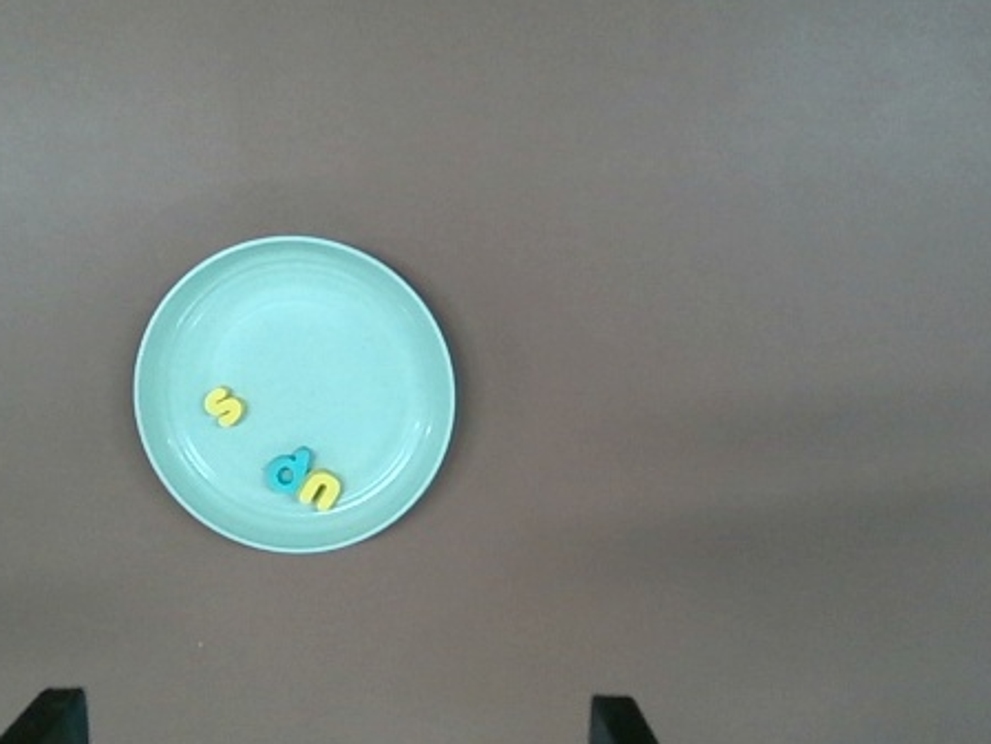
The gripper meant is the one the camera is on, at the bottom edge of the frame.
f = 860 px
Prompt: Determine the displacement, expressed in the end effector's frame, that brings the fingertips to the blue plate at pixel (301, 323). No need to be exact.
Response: Move the gripper 5 cm left, 7 cm up and 39 cm forward.

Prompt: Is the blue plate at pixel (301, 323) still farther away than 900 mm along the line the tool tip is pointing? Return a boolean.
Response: False

